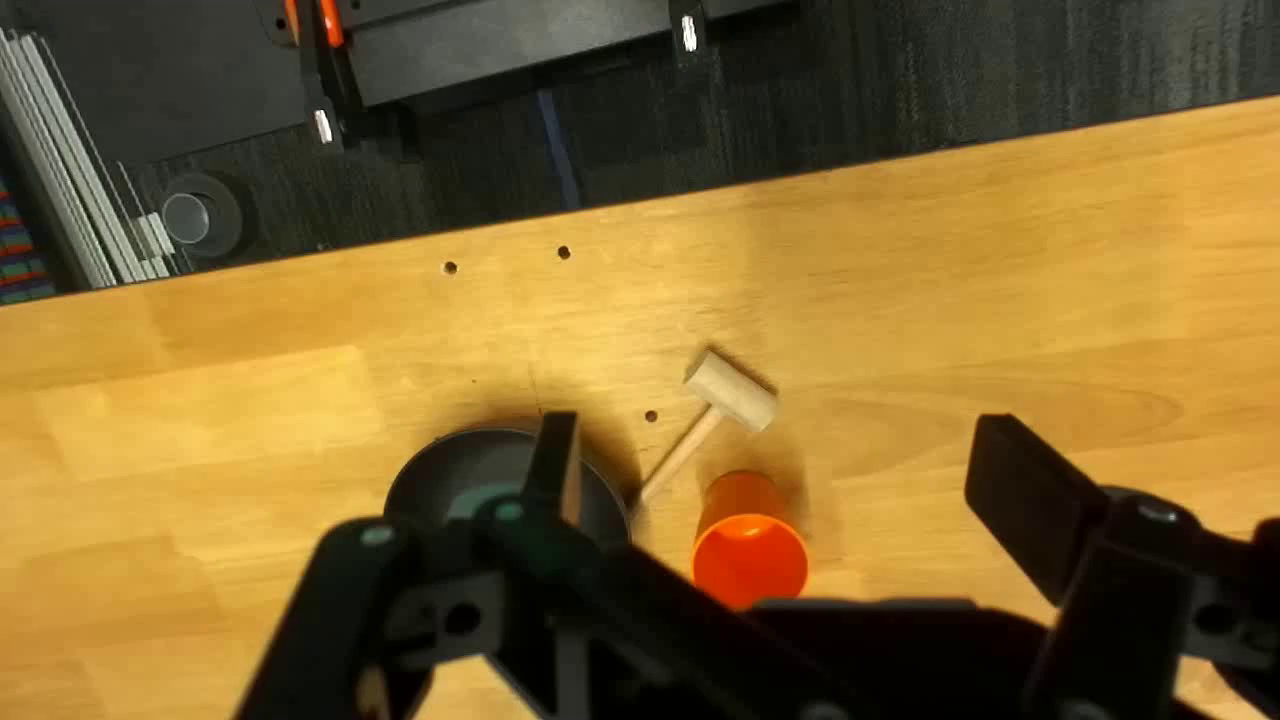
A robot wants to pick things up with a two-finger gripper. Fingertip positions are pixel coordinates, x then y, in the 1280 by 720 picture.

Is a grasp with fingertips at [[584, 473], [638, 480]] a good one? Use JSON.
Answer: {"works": true}

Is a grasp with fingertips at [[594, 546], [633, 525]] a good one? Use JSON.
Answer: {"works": false, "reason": "misses"}

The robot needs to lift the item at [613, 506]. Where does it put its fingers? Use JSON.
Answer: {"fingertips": [[580, 499], [621, 464]]}

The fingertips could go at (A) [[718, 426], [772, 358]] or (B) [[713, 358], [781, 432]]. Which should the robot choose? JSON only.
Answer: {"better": "A", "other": "finger_hits_object"}

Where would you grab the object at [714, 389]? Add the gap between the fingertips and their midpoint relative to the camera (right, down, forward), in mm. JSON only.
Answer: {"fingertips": [[710, 416], [762, 355]], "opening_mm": 58, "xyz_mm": [66, 16, 513]}

